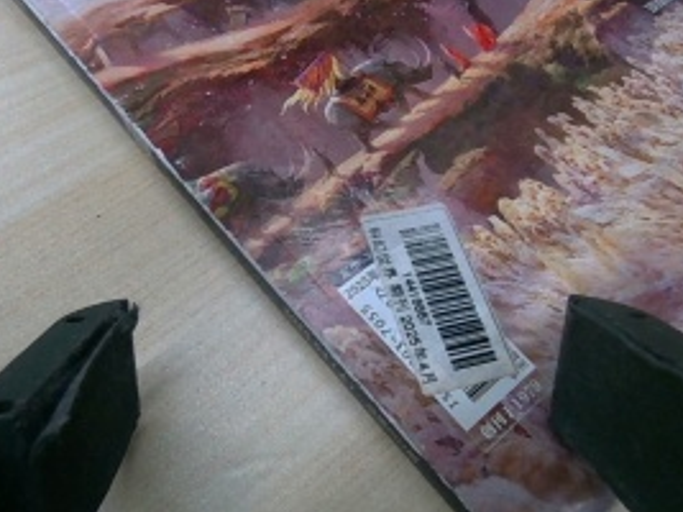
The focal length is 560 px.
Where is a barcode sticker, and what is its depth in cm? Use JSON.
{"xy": [451, 334], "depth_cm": 10.6}
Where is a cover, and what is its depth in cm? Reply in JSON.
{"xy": [461, 152], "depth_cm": 12.8}
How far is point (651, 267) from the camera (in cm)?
11.6
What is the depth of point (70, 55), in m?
0.14
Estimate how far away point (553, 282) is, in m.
0.11
